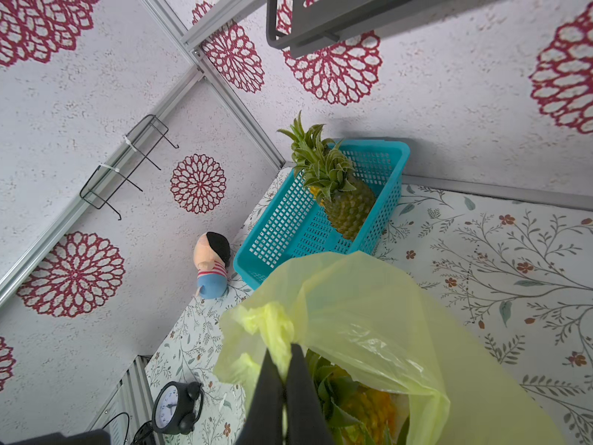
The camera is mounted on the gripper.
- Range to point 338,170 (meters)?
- 0.388 meters
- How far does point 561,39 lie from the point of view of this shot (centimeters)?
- 27.6 centimeters
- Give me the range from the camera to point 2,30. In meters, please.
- 0.437 meters
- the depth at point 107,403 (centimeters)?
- 70.8 centimeters
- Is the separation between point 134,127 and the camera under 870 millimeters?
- yep
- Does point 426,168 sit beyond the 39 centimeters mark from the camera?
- yep
